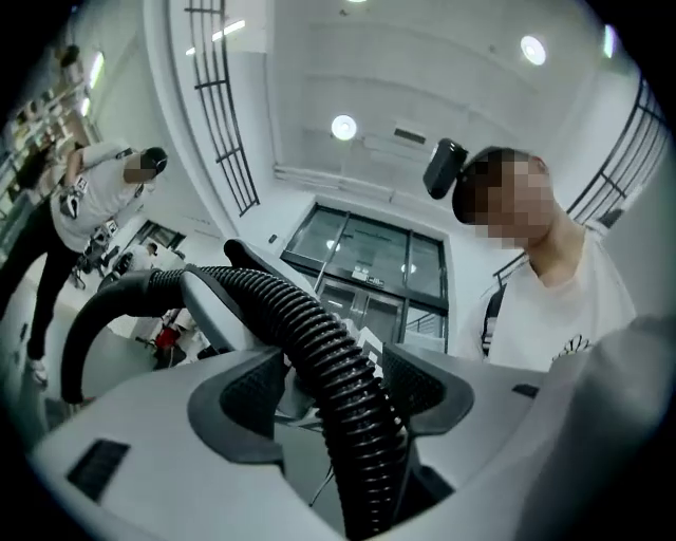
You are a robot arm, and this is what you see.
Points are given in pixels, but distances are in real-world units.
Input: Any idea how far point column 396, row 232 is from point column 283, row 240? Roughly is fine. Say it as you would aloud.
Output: two hundred seventy-six centimetres
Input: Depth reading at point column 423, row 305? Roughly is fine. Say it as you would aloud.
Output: two hundred eighty-one centimetres
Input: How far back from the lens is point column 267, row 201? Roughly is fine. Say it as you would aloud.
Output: three hundred sixty-five centimetres
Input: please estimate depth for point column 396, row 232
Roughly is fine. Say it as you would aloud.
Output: three hundred ninety-two centimetres
